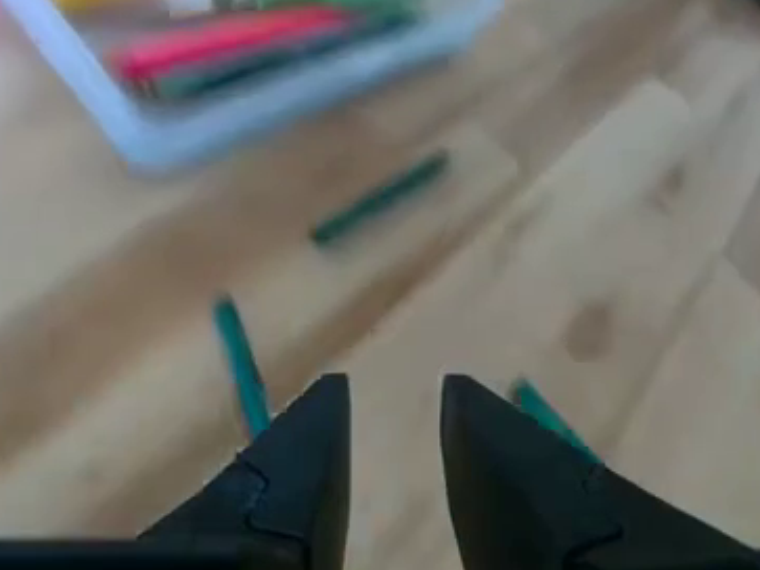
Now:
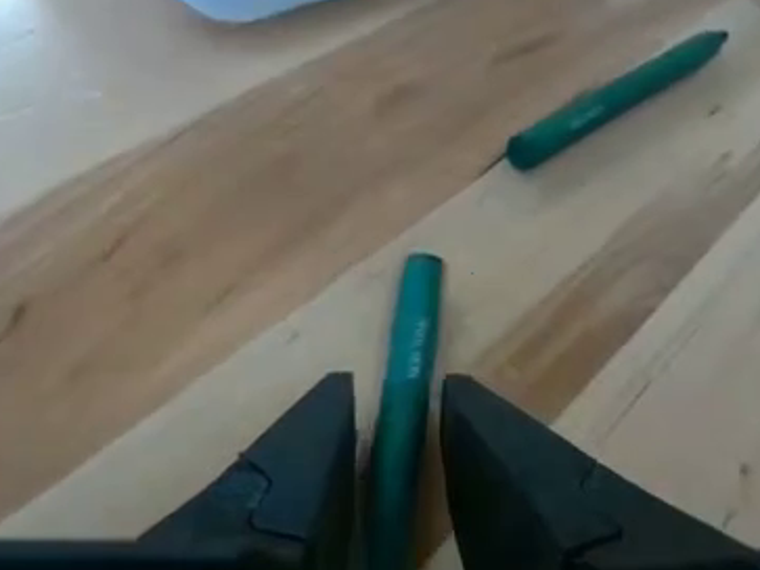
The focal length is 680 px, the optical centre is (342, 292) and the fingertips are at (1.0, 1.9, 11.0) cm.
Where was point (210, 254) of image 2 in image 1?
[148, 308]
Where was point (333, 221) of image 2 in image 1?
[214, 280]
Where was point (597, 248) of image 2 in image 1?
[361, 284]
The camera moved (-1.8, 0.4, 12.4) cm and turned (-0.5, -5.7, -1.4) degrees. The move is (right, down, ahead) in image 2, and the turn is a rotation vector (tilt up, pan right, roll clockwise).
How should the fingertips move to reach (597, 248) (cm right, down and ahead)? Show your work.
Same point in image 1: (361, 284)
Lens distortion: small
With the camera's turn undone = (361, 284) rotated by (0.5, 5.7, 1.4) degrees = (429, 279)
Disparity in x = 429 - 597 = -168 px
Pixels from centre = 429 - 342 = 87 px
Depth = (focal length × move right - pixels from centre × move ahead) / disparity = (680 × (-1.8) - 87 × 12.4) / (-168) = (-1224 - 1078.8) / (-168) = -2302.8 / (-168) = 13.7 cm
Right of the camera = (x - centre x) × depth / focal length = (597 - 342) × 13.7 / 680 = 5.1 cm
Down from the camera = (y - centre y) × depth / focal length = (248 - 292) × 13.7 / 680 = -0.9 cm
From the fingertips = (right, down, depth) - fingertips = (5.1, -0.9, 13.7) - (1.0, 1.9, 11.0) = (4.1, -2.8, 2.7) cm
Between the fingers? no
